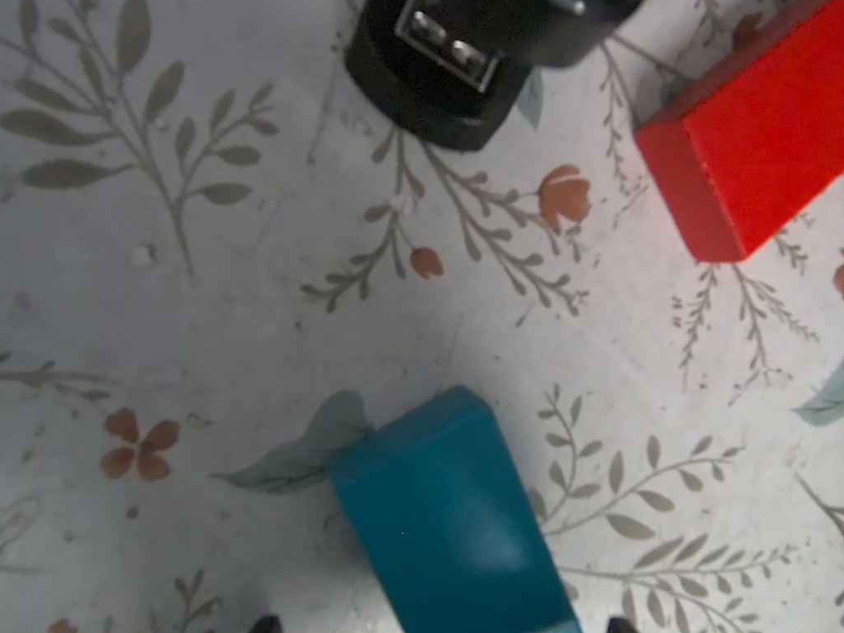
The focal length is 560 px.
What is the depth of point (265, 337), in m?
0.097
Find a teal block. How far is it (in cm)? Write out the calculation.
Position in the image: (428, 483)
Opposite edges: (396, 612), (543, 540)
Size in pixels = √((543 − 396)² + (612 − 540)²) = 164 px
Real size ≈ 2.8 cm
Distance from the camera = focal length × real size ÷ size in pixels = 560 × 2.8 ÷ 164 = 9.6 cm
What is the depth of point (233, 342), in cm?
9.6
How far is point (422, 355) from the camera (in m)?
0.105
